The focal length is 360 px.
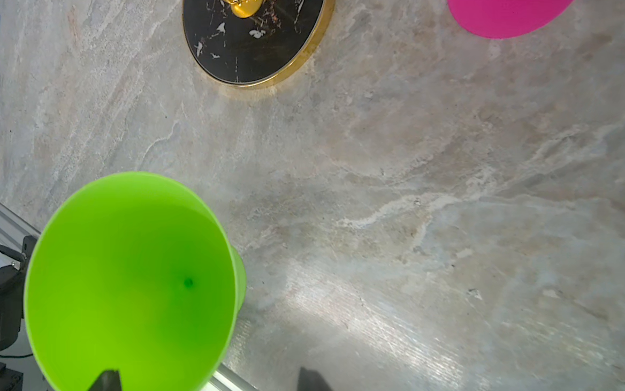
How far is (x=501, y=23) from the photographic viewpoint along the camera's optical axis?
0.30 metres

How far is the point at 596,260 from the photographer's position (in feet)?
1.00

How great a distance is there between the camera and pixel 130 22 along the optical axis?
1.304 ft

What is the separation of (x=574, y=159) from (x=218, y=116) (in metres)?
0.28

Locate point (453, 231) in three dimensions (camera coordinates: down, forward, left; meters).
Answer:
(0.026, 0.324, -0.102)

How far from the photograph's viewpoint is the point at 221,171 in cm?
37.9

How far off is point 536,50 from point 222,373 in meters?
0.39

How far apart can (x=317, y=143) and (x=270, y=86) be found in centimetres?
7.1

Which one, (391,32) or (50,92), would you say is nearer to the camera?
(391,32)

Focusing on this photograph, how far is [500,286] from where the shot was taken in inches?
12.61

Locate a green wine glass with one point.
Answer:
(130, 293)

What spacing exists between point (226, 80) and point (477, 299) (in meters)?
0.27

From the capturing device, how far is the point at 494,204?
0.32 meters

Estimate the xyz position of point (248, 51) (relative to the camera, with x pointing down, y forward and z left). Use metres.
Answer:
(-0.128, 0.337, 0.063)

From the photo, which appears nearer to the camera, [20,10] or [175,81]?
[175,81]

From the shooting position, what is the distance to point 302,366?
14.48 inches

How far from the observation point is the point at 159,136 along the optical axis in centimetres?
40.0

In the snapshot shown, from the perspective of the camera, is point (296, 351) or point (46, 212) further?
point (46, 212)
